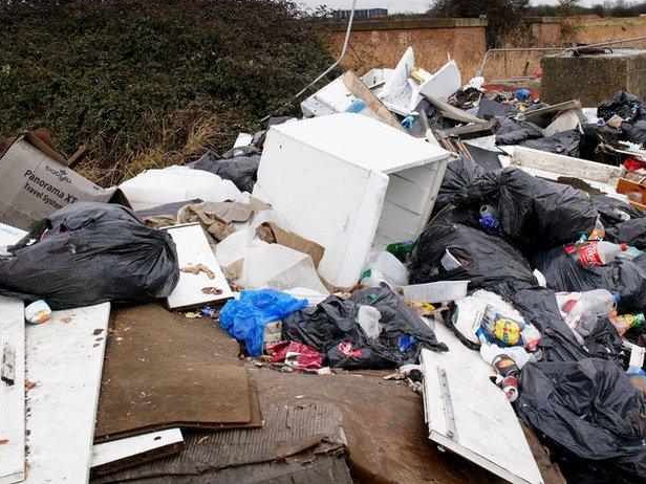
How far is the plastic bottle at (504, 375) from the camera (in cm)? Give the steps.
Endpoints: (504, 354), (510, 402)
Physical span ~ 22.5 cm
Apparent span = sqrt((510 - 504)**2 + (402 - 354)**2) = 48 px
Focal length ~ 680 px
Depth = focal length * physical span / apparent span = 680 * 22.5 / 48 = 318.8 cm
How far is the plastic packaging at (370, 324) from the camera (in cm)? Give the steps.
Endpoints: (369, 305), (369, 338)
Physical span ~ 15.2 cm
Apparent span = 338 - 305 = 33 px
Depth = focal length * physical span / apparent span = 680 * 15.2 / 33 = 313.2 cm
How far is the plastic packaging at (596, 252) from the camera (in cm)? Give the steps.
Endpoints: (564, 251), (628, 247)
Physical span ~ 39.6 cm
Apparent span = sqrt((628 - 564)**2 + (251 - 247)**2) = 64 px
Depth = focal length * physical span / apparent span = 680 * 39.6 / 64 = 420.8 cm
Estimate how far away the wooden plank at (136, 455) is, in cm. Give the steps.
Endpoints: (90, 461), (184, 440)
Physical span ~ 28.5 cm
Apparent span = sqrt((184 - 90)**2 + (461 - 440)**2) = 96 px
Depth = focal length * physical span / apparent span = 680 * 28.5 / 96 = 201.9 cm
